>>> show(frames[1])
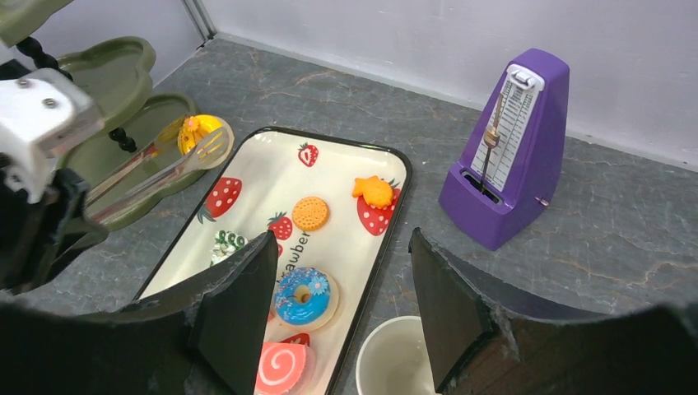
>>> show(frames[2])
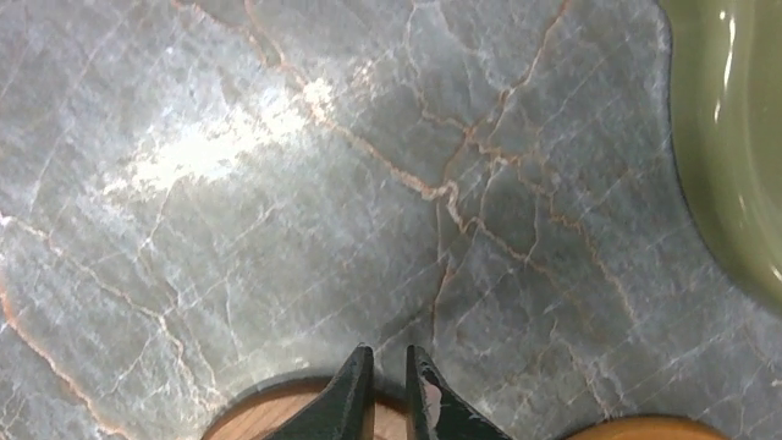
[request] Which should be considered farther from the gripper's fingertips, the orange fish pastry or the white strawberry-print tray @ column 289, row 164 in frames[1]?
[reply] the white strawberry-print tray
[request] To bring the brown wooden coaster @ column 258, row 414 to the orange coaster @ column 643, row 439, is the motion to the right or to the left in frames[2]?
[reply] right
